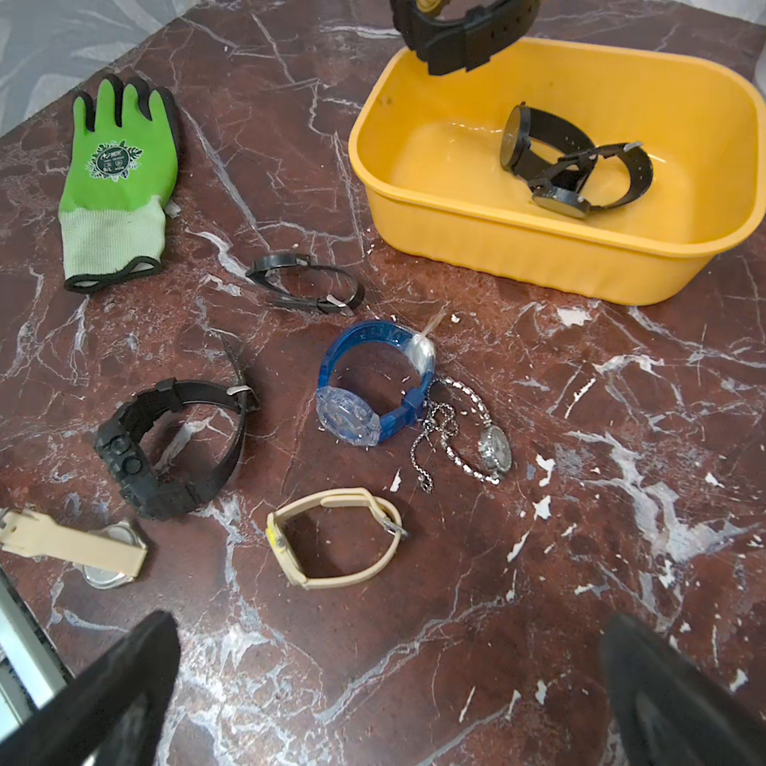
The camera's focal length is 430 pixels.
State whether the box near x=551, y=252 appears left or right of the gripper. From what I can see, right.
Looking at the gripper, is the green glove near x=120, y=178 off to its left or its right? left
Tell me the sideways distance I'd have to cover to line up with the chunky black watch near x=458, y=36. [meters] About 0.03 m right, I think.
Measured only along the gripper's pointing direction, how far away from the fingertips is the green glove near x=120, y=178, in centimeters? 34 cm forward.
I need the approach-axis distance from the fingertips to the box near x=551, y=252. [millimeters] 205 mm forward.
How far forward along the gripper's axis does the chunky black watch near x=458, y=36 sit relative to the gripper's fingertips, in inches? 8 in more.
